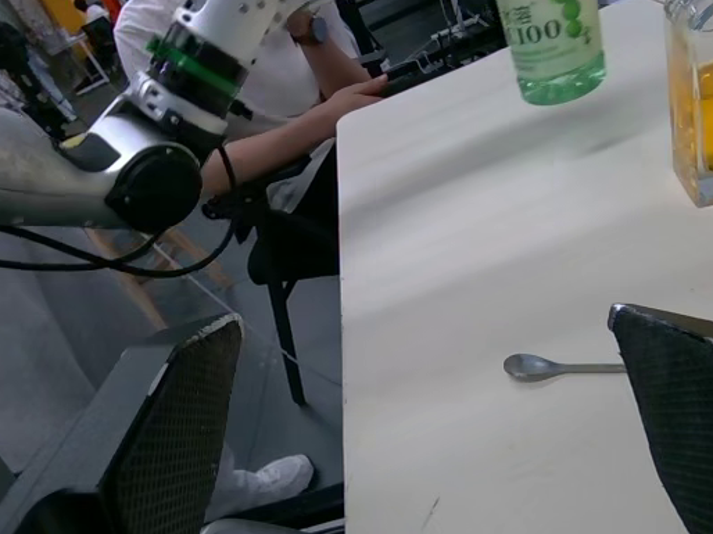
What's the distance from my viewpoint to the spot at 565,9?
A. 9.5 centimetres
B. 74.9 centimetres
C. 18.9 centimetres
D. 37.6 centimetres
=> D
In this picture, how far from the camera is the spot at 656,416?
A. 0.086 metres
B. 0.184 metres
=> A
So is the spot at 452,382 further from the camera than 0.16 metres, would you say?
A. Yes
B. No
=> A
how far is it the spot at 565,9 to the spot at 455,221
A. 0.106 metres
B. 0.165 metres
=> B
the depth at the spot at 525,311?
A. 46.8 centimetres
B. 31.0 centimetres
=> B
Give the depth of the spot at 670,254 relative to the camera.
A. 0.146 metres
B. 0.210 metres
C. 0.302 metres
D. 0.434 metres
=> C
